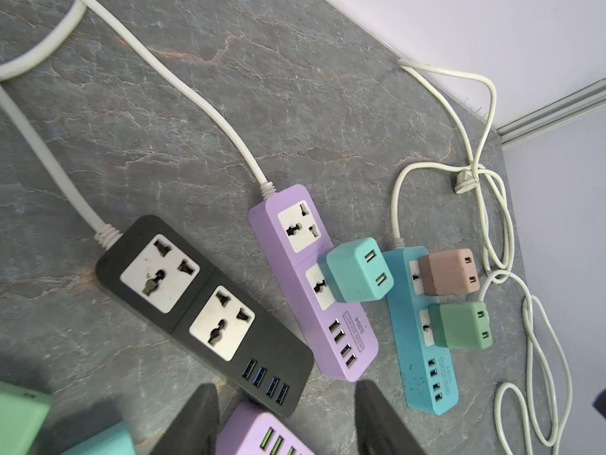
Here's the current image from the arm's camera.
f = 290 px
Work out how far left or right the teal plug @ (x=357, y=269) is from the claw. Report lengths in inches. Approximately 2.2 inches to the right.
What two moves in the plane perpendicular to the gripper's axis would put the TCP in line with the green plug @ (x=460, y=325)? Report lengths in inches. Move the gripper 7.0 inches to the right and 4.5 inches down.
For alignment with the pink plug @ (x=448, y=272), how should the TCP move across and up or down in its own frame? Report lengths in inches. Aligning the claw with the pink plug @ (x=448, y=272) in the gripper frame takes 6.7 inches to the right and 2.9 inches down.
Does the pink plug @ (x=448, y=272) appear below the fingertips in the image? No.
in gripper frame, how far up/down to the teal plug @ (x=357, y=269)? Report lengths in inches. In the tool frame, the vertical correction needed to align with the teal plug @ (x=357, y=269) is 1.1 inches down.
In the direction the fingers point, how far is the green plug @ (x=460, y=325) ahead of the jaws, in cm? Something like 15.3 centimetres.
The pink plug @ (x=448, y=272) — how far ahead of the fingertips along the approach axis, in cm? 18.2 centimetres forward.
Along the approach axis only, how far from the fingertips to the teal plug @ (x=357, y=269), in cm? About 11.5 centimetres.
